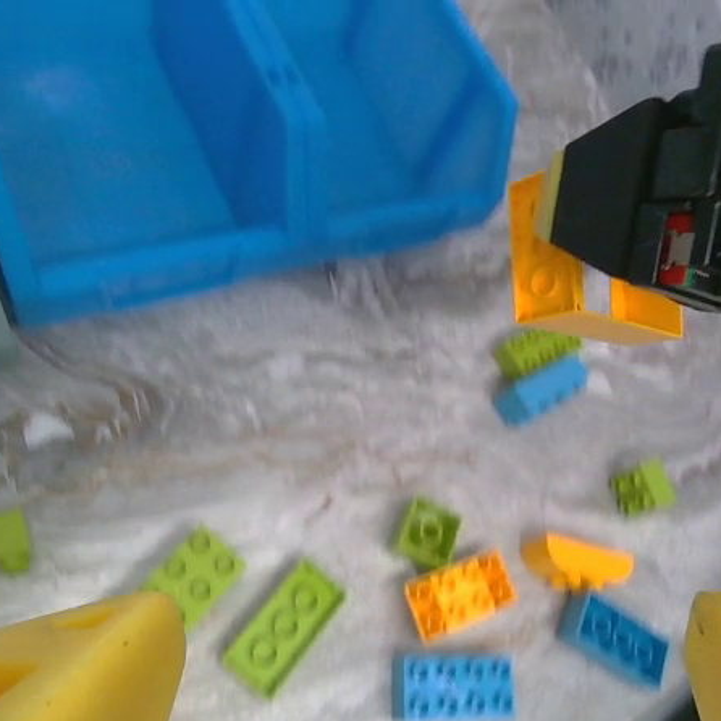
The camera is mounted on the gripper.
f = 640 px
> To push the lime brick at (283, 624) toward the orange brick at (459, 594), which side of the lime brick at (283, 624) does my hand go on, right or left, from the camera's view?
left
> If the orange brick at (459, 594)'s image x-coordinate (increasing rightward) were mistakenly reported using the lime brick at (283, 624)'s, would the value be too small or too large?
too small
